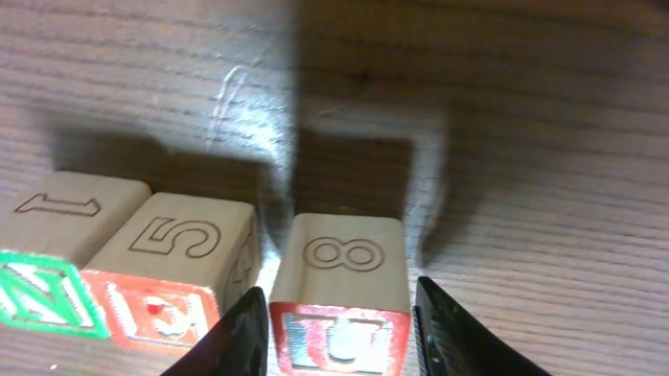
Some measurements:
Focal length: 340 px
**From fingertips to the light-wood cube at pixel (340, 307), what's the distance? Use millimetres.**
About 25 millimetres.

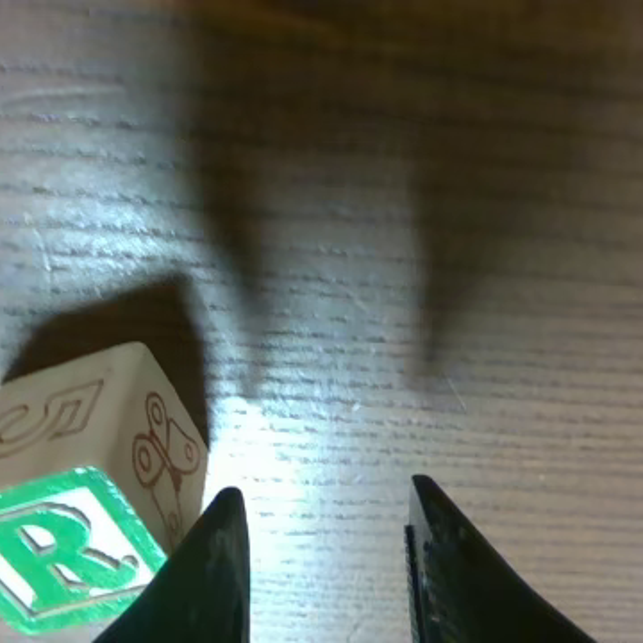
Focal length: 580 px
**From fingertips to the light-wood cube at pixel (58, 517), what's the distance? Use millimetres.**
About 39 millimetres.

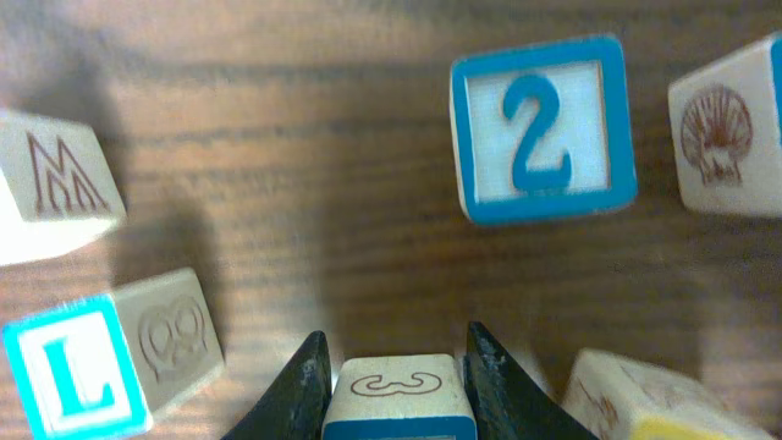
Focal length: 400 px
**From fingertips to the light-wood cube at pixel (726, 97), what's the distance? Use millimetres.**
About 89 millimetres.

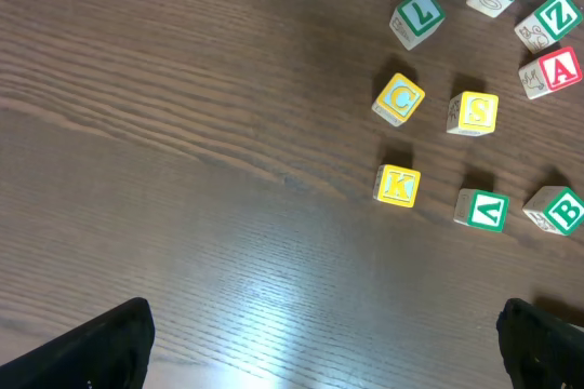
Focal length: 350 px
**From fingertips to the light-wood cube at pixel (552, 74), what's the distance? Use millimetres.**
About 295 millimetres.

